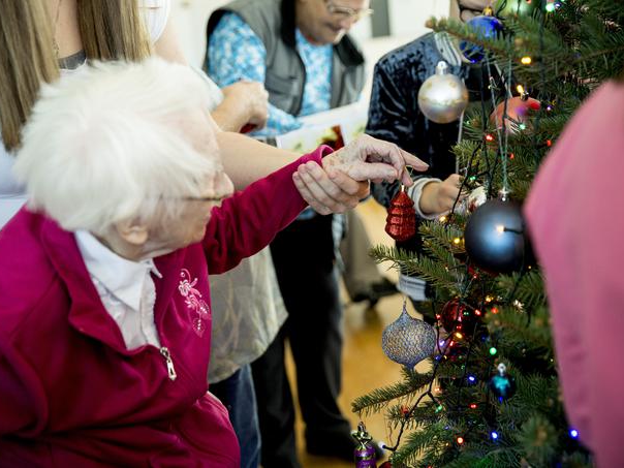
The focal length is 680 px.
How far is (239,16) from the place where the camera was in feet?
6.38

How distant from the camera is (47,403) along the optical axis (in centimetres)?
85

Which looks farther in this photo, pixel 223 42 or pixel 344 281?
pixel 344 281

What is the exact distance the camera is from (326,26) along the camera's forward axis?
2016 mm

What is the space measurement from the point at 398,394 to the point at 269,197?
397 mm

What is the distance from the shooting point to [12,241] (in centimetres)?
89

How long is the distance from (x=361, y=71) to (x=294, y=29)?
0.95 feet

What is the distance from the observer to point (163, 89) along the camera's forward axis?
901 mm

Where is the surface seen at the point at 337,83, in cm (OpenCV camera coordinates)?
(8, -47, 214)

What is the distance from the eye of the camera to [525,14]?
899 mm

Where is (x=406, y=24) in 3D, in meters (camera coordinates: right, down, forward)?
(0.67, -1.49, 4.87)

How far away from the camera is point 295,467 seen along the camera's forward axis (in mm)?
2058

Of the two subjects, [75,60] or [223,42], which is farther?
[223,42]

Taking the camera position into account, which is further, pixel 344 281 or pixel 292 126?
pixel 344 281

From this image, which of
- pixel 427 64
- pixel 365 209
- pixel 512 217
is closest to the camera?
pixel 512 217

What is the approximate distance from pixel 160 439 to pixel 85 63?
63 centimetres

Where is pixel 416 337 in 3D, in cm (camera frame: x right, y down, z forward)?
(16, 16, 108)

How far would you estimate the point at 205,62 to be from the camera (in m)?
2.07

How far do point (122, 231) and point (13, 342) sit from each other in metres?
0.19

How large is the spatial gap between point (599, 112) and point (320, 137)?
1.37 meters

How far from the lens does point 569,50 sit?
83 cm

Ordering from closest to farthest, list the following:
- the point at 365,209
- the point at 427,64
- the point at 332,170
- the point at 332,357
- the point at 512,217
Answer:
the point at 512,217 → the point at 332,170 → the point at 427,64 → the point at 332,357 → the point at 365,209

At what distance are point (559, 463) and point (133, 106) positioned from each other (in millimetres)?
680
